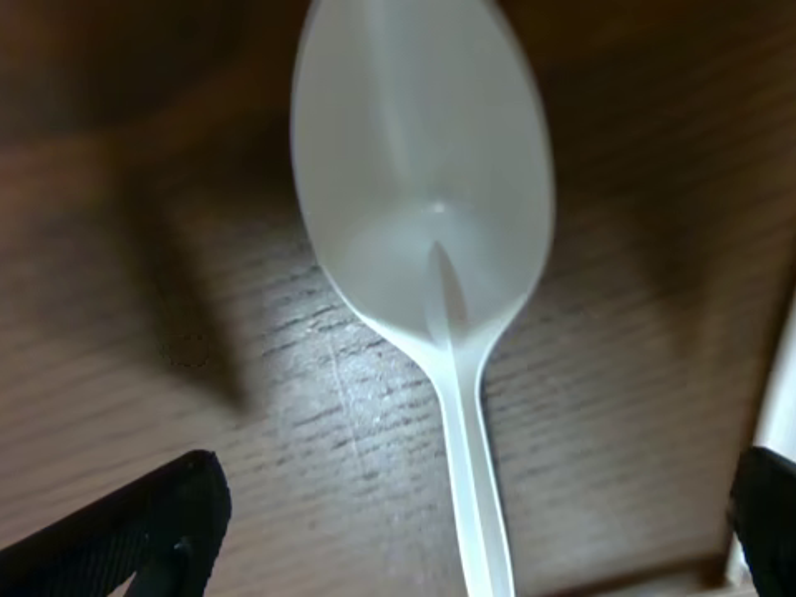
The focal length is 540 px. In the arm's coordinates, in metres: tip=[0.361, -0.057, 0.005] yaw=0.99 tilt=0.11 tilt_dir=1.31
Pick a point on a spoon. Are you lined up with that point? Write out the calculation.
Spoon: at (420, 135)
Spot straight below the gripper: (460, 433)
Error right in the picture ≈ -0.005 m
Error up in the picture ≈ 0.059 m
Picture right, in the arm's axes = (cos(yaw), sin(yaw)) = (cos(0.99), sin(0.99)) = (0.549, 0.836)
Picture up, in the arm's axes = (-sin(yaw), cos(yaw)) = (-0.836, 0.549)
Move = error right × picture right + error up × picture up = -0.005 × (0.549, 0.836) + 0.059 × (-0.836, 0.549) = (-0.052, 0.028) m
New position = tip + move = (0.361, -0.057) + (-0.052, 0.028) = (0.309, -0.029) m
Distance to move = √((-0.052)² + 0.028²) = 0.059 m
Lined up (within 0.02 m)? 0.059 ≥ 0.02, so no
